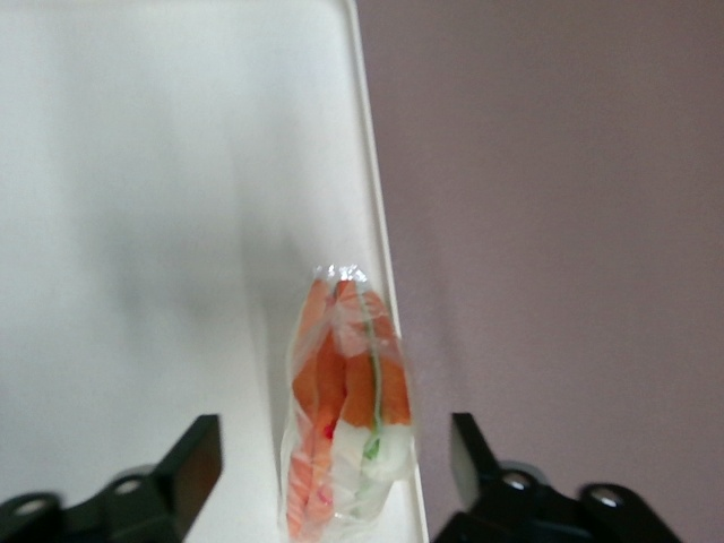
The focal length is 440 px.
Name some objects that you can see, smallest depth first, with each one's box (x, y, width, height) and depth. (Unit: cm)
orange plastic food package: [282, 267, 133, 276]; 16.8 cm
white plastic tray: [0, 0, 394, 543]; 25.3 cm

